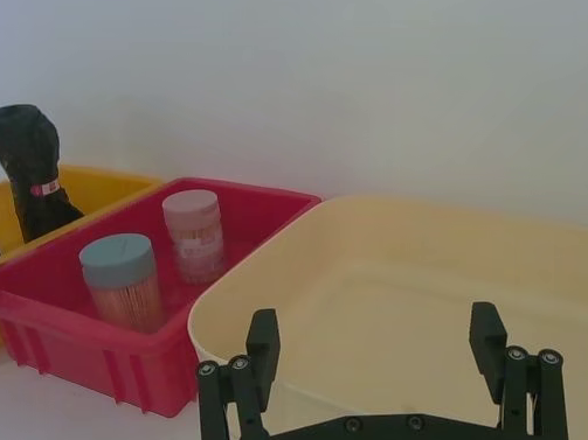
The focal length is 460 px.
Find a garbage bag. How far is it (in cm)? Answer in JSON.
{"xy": [22, 135], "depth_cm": 40.3}
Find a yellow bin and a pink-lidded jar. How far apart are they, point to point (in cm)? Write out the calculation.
Yellow bin: pixel (95, 190), depth ~ 53.6 cm
Pink-lidded jar: pixel (192, 211), depth ~ 40.7 cm
Difference across the image ~ 16.4 cm
Depth difference = 53.6 - 40.7 = 12.9 cm
Straight-line distance = sqrt(difference across the image**2 + depth difference**2) = sqrt(16.4**2 + 12.9**2) = 20.9 cm
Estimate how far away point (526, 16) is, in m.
0.365
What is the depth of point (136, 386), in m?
0.291
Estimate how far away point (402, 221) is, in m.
0.448
